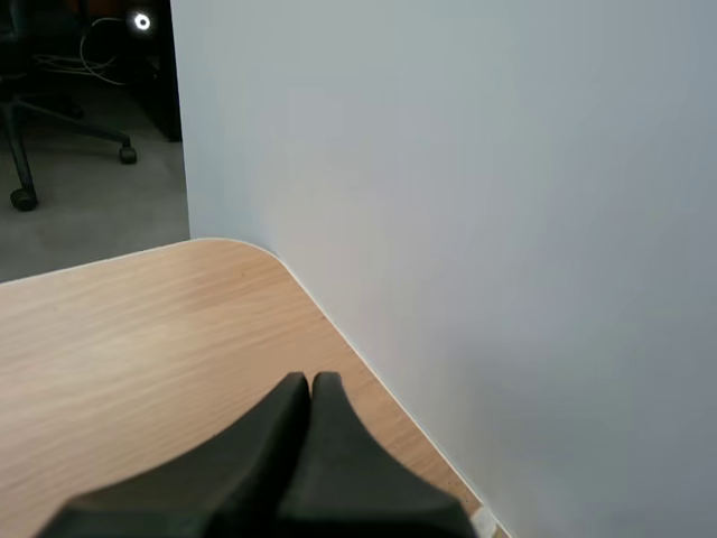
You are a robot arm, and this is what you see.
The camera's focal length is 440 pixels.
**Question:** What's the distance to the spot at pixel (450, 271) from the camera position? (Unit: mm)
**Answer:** 162 millimetres

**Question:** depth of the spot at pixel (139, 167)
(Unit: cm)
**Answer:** 157.2 centimetres

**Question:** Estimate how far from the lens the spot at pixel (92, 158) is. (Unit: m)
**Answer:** 1.554 metres

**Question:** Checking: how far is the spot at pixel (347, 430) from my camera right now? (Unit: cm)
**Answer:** 8.5 centimetres

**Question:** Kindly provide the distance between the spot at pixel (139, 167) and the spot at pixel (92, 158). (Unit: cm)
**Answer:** 16.7 centimetres

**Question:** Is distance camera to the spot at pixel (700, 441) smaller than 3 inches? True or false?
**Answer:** false

